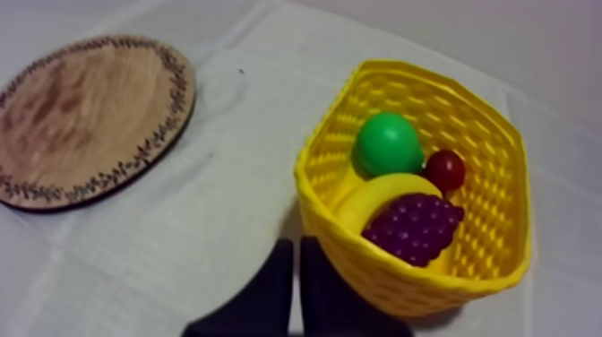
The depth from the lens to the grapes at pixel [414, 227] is 0.278 meters.
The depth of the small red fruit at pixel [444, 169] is 0.342 meters.
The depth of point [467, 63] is 0.594 meters.
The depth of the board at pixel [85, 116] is 0.348 meters.
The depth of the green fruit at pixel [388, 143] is 0.330 meters.
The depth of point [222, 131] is 0.373 meters.
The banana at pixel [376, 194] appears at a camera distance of 0.315 meters.
